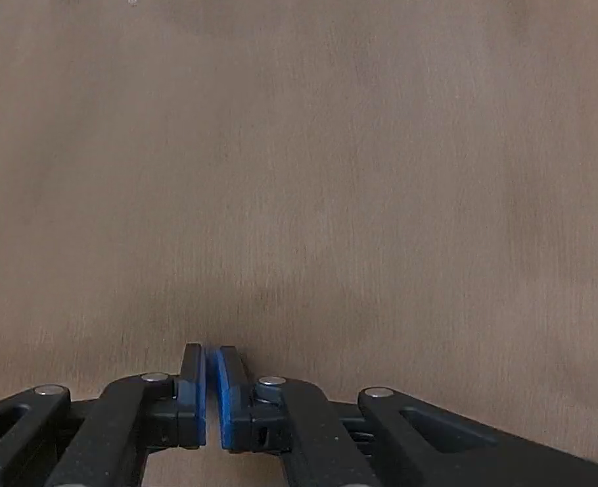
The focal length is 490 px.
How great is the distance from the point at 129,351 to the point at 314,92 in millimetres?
120

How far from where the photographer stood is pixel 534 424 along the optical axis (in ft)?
0.467

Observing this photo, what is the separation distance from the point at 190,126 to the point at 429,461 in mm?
159

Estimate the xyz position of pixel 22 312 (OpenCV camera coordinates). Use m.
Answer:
(-0.112, 0.029, 0.176)

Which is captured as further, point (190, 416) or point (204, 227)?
point (204, 227)

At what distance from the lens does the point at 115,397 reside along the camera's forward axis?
0.083 metres

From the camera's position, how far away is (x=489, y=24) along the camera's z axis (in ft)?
0.617

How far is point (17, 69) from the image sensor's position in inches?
8.29

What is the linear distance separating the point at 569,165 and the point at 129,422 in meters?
0.169

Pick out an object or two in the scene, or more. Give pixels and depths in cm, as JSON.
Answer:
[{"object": "brown garment", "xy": [263, 136], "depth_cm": 18.3}]

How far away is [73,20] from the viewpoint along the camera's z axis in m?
0.212

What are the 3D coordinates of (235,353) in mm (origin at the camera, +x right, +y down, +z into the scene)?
(-16, 29, 127)

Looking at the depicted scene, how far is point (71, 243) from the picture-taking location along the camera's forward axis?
183 mm

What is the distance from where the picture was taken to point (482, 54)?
0.605 feet

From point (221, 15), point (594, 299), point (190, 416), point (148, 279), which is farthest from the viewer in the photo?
point (221, 15)

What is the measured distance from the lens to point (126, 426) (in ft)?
0.239

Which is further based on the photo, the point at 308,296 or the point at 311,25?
the point at 311,25

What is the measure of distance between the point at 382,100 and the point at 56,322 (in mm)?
153
